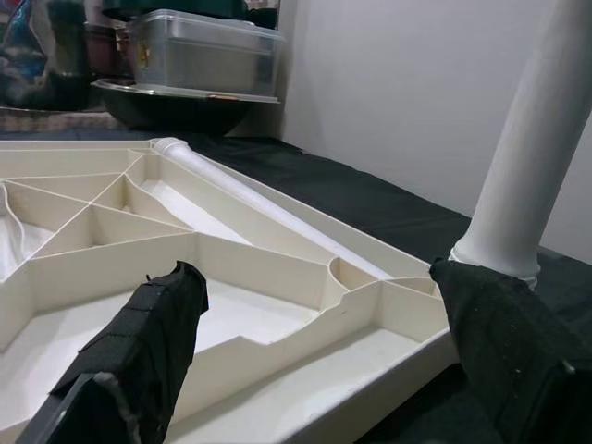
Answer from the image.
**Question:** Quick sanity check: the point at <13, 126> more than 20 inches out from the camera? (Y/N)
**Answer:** Y

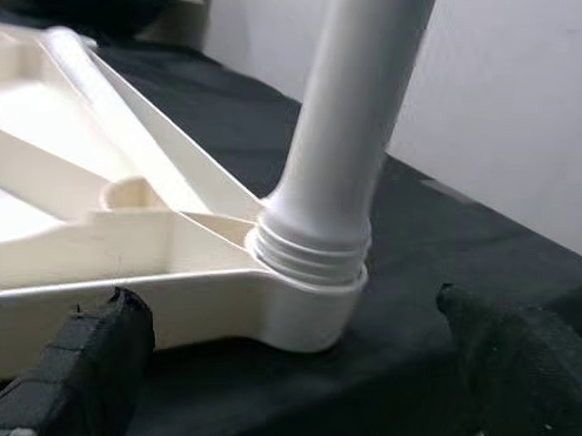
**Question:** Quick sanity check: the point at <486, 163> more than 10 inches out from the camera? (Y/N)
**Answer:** Y

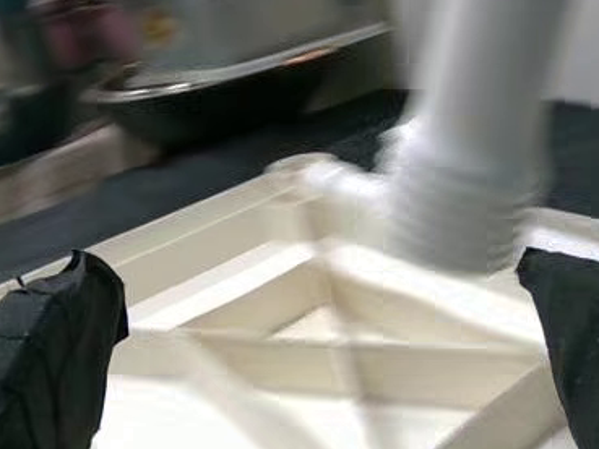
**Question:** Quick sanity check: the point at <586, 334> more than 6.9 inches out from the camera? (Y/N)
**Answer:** N

